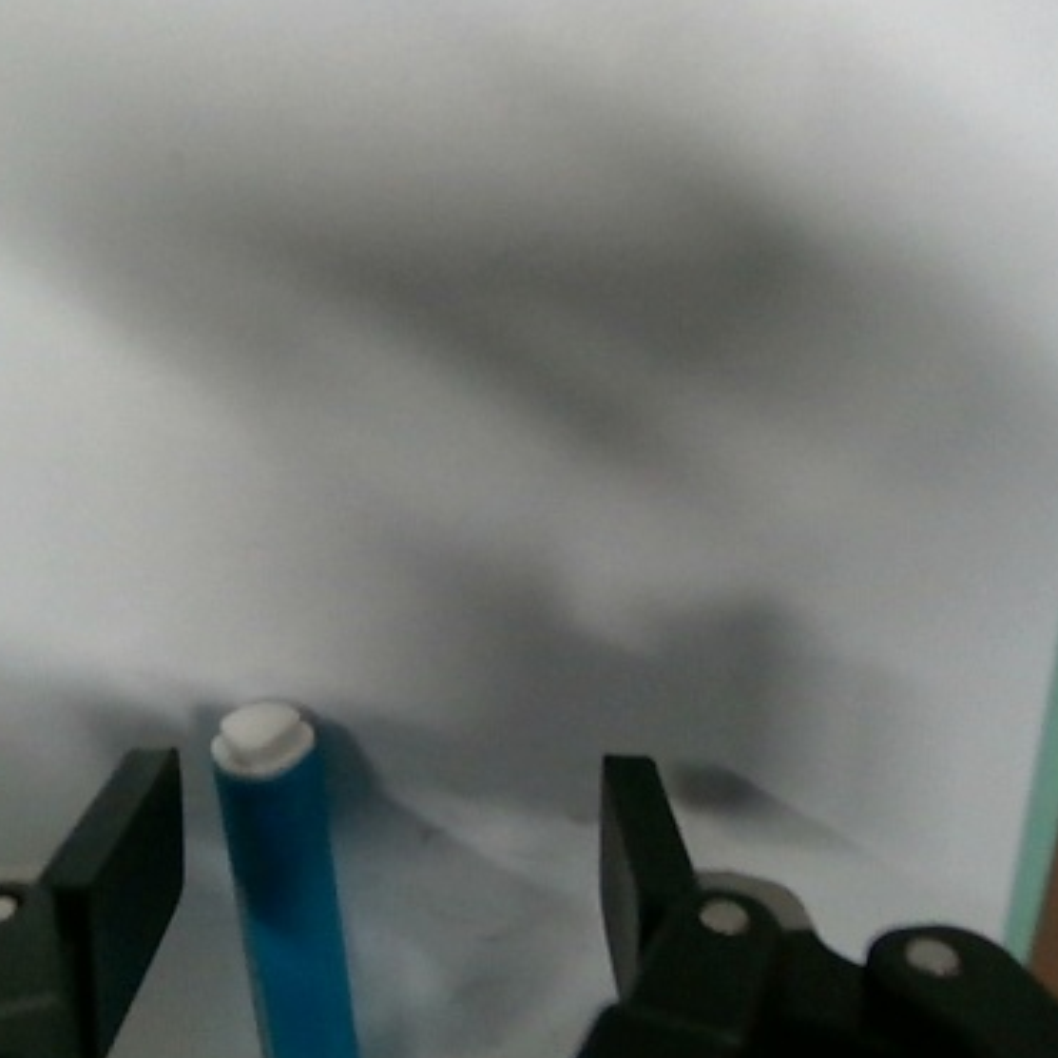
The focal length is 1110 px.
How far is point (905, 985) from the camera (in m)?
0.10
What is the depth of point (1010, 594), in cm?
15.4
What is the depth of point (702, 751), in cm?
16.5
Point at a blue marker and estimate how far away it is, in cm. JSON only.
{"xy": [289, 919], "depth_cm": 16.4}
